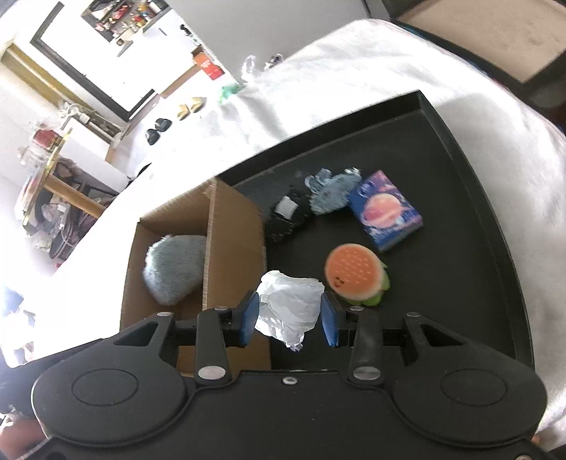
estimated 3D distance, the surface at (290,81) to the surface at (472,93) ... 32.7 cm.
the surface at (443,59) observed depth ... 27.9 cm.
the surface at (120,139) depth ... 243.2 cm.
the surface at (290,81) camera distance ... 44.3 cm.
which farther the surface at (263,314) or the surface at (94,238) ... The surface at (94,238).
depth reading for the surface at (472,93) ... 24.4 cm.
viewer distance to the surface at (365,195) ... 25.1 cm.
